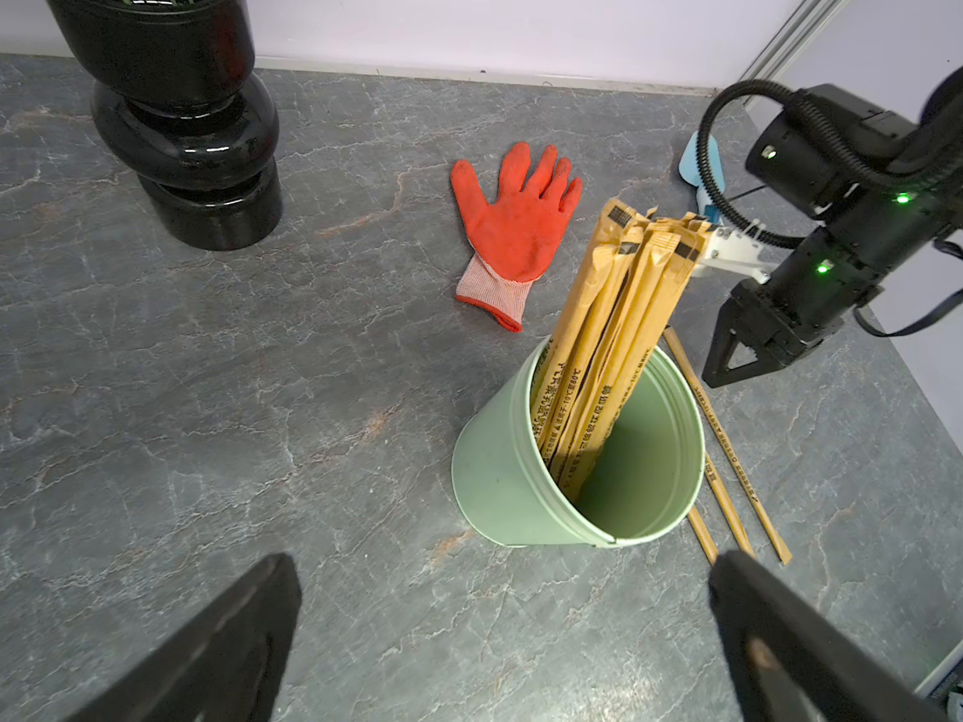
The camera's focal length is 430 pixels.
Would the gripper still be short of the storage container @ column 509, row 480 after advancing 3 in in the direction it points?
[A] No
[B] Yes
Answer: B
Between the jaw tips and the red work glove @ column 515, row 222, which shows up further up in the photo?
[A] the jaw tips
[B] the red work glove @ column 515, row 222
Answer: B
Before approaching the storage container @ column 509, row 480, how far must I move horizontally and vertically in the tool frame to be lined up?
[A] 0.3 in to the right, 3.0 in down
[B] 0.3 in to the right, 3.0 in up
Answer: A
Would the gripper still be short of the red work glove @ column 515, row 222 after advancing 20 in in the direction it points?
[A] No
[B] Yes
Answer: A
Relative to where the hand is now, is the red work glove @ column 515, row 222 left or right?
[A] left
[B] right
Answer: B
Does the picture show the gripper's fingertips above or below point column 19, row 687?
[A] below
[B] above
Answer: B
